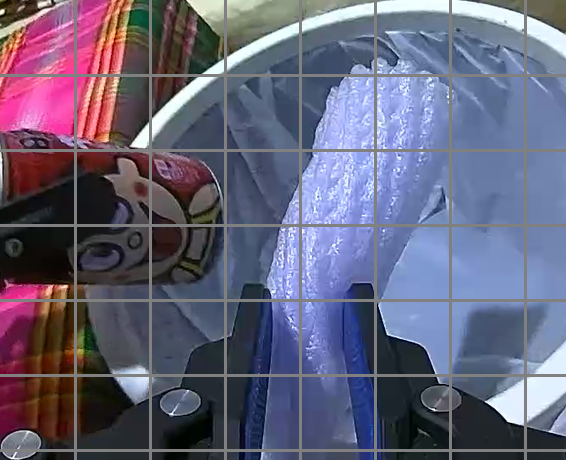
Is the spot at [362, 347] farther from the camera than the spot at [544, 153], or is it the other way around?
the spot at [544, 153]
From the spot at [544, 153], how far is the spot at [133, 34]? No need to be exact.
My estimate is 31 centimetres.
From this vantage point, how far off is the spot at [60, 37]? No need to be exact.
Its depth is about 43 centimetres.
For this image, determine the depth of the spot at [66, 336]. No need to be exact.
Close to 21 centimetres.
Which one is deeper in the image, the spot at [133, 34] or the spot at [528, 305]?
I'd go with the spot at [133, 34].
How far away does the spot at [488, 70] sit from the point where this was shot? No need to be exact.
Close to 25 centimetres.
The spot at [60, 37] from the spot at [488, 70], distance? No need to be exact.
Roughly 37 centimetres.
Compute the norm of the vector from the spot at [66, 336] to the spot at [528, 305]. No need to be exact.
Best guess: 21 centimetres.
